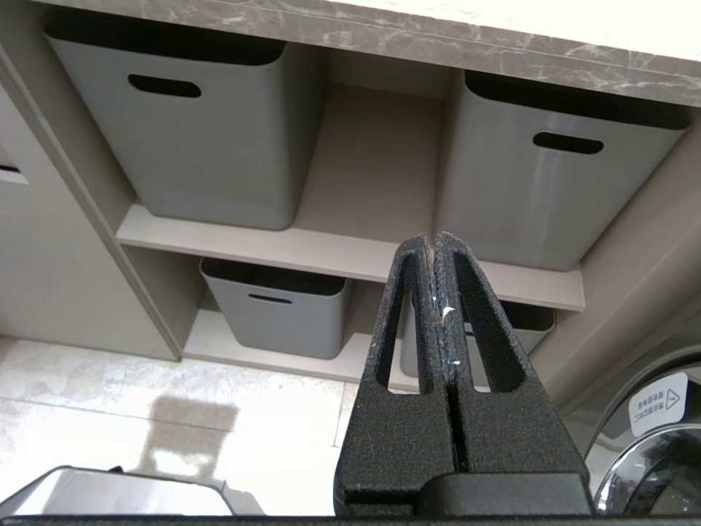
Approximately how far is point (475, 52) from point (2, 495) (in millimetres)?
1118

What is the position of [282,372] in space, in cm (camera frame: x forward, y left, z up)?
(109.3, 15.1, -24.9)

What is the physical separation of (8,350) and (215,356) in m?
0.456

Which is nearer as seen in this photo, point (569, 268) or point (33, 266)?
point (569, 268)

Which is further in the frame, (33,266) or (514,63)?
(33,266)

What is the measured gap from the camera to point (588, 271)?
68.6 centimetres

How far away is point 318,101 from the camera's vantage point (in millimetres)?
831

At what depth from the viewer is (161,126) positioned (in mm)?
585

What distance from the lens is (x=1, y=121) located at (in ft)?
1.812

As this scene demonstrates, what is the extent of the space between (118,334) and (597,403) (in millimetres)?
904

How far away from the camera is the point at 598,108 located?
477 millimetres

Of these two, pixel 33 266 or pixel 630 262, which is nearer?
pixel 630 262

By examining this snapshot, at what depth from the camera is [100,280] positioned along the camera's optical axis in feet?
2.705

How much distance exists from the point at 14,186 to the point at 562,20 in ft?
2.213

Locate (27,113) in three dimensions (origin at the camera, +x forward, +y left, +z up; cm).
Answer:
(54.6, 35.2, 16.4)

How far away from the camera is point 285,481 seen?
958mm

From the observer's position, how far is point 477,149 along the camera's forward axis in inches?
21.07

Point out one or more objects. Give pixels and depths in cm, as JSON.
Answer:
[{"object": "grey baskets", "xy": [200, 131], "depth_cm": 58.3}]
